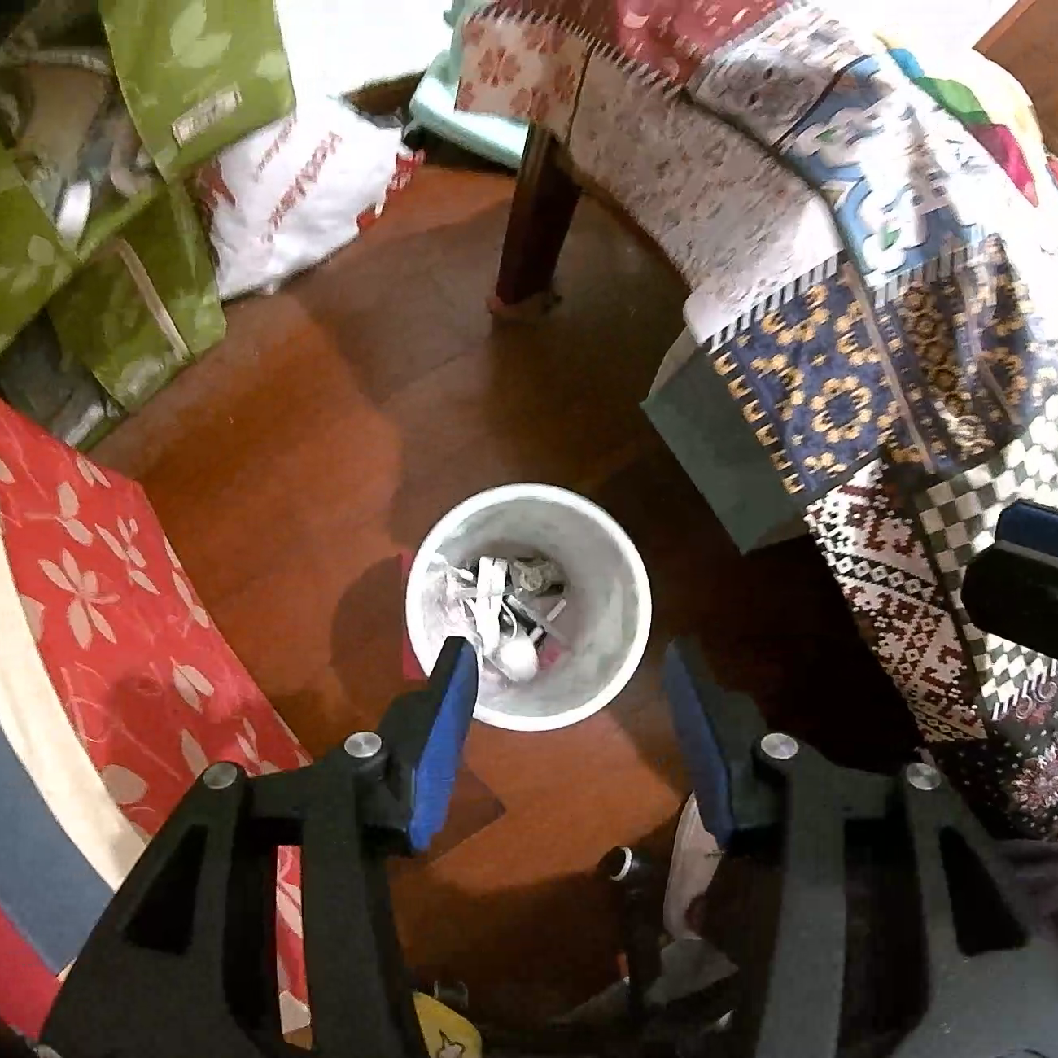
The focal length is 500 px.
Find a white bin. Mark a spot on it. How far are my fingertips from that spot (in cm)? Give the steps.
Where the fingertips would meet: pixel (572, 654), depth ≈ 13.1 cm
White bin: pixel (630, 603), depth ≈ 39.5 cm
Forward = object depth − fingertip depth = 39.5 − 13.1 = 26.4 cm
Right of the fingertips ≈ 4.6 cm
Down from the fingertips ≈ 2.8 cm
Total distance = √(forward² + right² + down²) = √(26.4² + 4.6² + 2.8²) = 26.9 cm
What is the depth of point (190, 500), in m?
0.479
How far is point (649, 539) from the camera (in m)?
0.600
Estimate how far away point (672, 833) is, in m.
0.532
